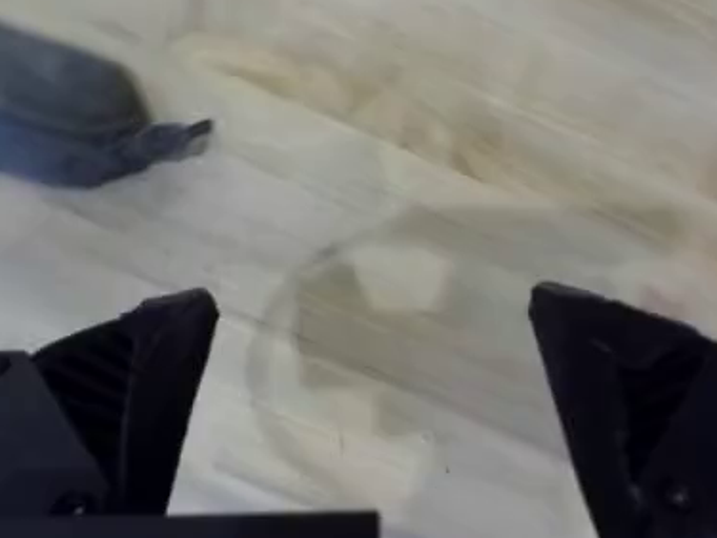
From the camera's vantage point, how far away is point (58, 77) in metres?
0.36

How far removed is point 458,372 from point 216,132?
0.21 m

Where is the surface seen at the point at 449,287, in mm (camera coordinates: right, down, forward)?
(55, 11, 424)

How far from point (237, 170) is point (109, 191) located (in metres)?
0.08

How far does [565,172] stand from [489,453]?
0.18 metres

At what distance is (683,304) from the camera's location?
424 mm

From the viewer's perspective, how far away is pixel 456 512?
0.43 meters

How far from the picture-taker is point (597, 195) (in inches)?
16.61

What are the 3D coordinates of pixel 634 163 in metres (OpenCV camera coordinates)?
(0.168, -0.065, 0.421)

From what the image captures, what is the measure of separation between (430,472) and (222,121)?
9.78 inches

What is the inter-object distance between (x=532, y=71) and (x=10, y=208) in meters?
0.33

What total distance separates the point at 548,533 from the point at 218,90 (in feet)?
1.11

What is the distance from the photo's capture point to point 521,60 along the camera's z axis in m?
0.42

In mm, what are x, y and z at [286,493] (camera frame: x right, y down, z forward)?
(-44, 137, 430)

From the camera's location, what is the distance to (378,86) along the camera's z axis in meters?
0.42

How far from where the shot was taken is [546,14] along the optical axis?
1.371 feet

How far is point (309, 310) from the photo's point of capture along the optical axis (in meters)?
0.42

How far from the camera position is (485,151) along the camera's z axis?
1.381 feet
